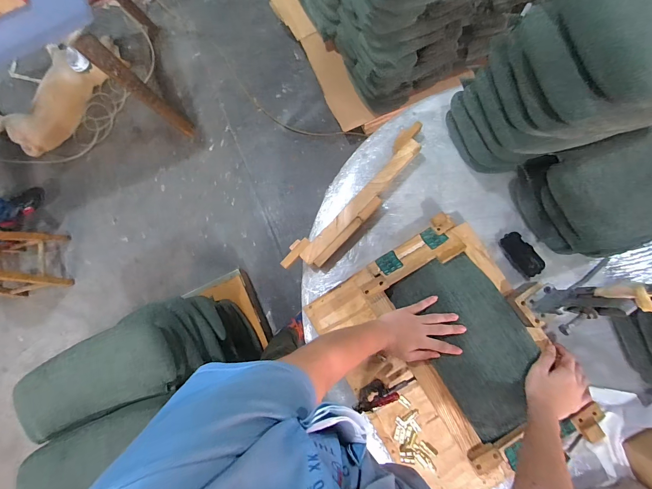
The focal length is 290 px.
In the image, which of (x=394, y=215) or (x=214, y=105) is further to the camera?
(x=214, y=105)

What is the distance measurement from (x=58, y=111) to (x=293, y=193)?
4.712ft

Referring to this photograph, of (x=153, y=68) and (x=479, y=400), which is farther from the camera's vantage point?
(x=153, y=68)

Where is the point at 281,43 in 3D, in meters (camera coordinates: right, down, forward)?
(-0.263, -1.174, 1.724)

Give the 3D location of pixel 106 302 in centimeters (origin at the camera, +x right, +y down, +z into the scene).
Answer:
(-119.1, 31.7, 159.9)

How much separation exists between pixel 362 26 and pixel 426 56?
0.321m

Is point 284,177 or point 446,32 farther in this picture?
point 284,177

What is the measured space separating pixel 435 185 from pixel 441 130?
0.478 ft

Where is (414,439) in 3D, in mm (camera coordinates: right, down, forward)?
(193, 428, 646)

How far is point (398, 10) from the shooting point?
1049mm

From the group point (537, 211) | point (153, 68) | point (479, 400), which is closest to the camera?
point (479, 400)

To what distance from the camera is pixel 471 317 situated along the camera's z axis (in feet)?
2.037

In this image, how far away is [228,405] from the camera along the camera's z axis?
22.6 cm

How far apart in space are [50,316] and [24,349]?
0.625 ft

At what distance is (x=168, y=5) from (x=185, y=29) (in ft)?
0.689

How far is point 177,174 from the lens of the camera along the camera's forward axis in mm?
1646

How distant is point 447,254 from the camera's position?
636 mm

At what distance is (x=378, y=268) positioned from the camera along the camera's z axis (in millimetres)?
669

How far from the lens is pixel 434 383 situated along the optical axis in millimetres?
631

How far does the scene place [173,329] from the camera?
910 mm

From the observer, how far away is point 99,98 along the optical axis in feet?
5.624

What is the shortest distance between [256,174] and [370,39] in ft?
2.806

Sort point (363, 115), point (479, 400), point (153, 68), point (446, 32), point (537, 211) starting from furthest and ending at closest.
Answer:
point (153, 68) > point (363, 115) > point (446, 32) > point (537, 211) > point (479, 400)
